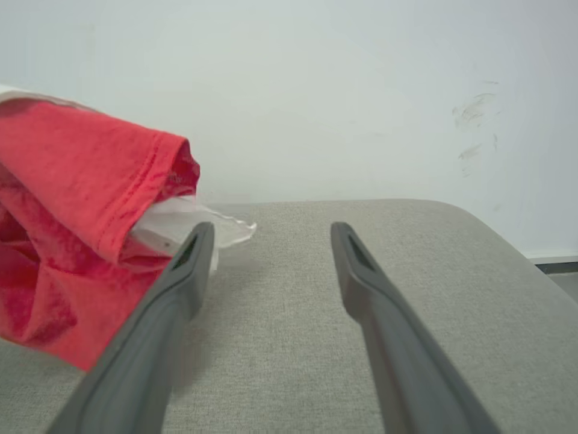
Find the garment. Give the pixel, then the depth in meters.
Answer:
(46, 181), 0.140 meters

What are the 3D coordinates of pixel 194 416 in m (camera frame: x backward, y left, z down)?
(-0.204, 0.068, 0.143)

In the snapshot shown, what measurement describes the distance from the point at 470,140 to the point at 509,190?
179 millimetres

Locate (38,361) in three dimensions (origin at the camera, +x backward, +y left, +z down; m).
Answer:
(-0.227, 0.213, 0.124)

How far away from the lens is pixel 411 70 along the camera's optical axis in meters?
0.562

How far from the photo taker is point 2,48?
0.471 metres

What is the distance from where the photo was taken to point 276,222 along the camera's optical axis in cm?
42.7

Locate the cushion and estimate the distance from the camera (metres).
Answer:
(275, 337), 0.261 metres

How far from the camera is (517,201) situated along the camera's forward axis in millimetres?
728

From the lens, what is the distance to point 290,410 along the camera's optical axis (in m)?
0.213

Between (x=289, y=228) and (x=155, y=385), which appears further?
(x=289, y=228)

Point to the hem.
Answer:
[185, 219]

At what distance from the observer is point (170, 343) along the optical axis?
0.070 m

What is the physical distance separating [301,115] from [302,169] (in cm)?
11.4

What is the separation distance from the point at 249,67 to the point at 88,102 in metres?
0.319

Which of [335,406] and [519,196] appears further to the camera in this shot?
[519,196]

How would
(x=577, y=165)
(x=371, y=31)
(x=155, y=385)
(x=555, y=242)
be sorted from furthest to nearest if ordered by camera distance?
(x=555, y=242) > (x=577, y=165) > (x=371, y=31) > (x=155, y=385)

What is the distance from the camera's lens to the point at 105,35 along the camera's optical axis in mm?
483

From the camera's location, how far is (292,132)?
597 millimetres

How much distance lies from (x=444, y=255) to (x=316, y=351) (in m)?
0.218
